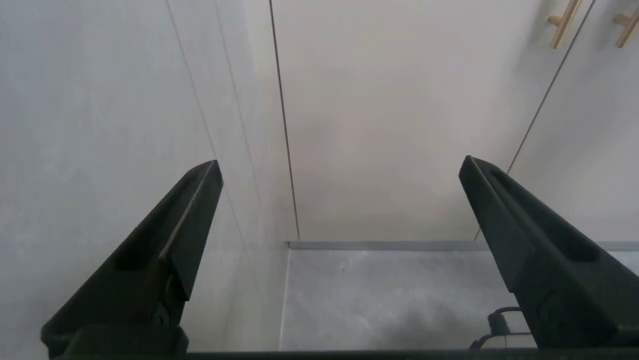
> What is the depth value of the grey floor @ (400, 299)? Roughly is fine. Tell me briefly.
It's about 74 centimeters away.
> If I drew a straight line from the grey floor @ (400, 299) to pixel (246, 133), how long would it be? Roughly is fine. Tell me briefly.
It's about 51 centimeters.
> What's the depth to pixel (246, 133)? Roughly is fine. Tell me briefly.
I'd say 47 centimeters.
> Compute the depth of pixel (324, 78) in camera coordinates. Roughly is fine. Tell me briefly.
Depth: 56 centimeters.
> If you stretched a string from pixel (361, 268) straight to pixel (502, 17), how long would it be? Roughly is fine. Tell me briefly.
Looks like 57 centimeters.
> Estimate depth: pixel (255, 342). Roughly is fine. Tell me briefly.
Close to 52 centimeters.
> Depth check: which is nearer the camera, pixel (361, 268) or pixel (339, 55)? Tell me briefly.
Pixel (339, 55) is closest.
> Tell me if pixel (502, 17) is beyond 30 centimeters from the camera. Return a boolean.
true
